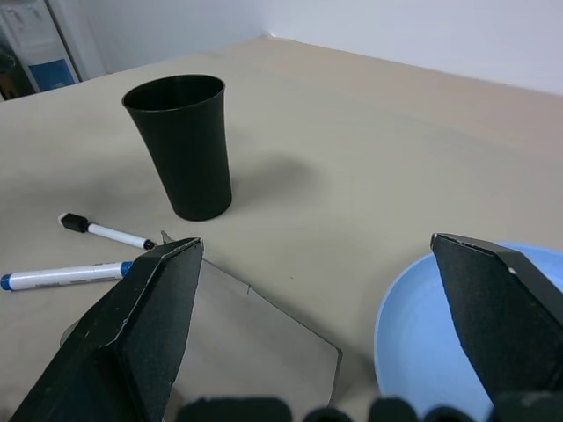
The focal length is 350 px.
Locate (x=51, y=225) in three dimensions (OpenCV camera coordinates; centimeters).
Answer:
(-20.7, 1.4, 31.4)

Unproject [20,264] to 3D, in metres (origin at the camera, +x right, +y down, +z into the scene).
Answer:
(-0.210, 0.044, 0.279)

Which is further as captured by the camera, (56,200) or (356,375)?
(56,200)

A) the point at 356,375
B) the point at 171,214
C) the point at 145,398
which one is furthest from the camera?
the point at 171,214

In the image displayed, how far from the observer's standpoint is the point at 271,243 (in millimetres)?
284

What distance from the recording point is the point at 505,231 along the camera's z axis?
27.8 centimetres

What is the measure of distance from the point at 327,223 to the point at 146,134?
16.2cm

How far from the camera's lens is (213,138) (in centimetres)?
27.0

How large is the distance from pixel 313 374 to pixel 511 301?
14.1 cm

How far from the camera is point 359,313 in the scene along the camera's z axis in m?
0.23

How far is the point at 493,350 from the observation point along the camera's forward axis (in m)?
0.07

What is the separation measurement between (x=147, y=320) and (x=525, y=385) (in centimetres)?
7.4

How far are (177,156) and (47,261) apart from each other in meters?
0.14

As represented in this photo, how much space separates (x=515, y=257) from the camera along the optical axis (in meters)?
0.07

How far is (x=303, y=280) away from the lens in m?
0.25

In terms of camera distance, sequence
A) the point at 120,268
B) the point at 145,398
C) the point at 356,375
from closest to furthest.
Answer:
1. the point at 145,398
2. the point at 356,375
3. the point at 120,268

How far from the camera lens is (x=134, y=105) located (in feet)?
0.90

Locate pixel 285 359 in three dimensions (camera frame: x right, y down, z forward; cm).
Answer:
(0.5, 8.4, 19.6)

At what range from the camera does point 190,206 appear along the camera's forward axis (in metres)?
0.30

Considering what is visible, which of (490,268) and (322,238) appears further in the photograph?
(322,238)

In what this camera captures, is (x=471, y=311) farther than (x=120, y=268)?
No

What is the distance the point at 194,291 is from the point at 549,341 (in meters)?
0.08

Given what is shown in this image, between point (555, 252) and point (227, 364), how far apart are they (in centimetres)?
22.0
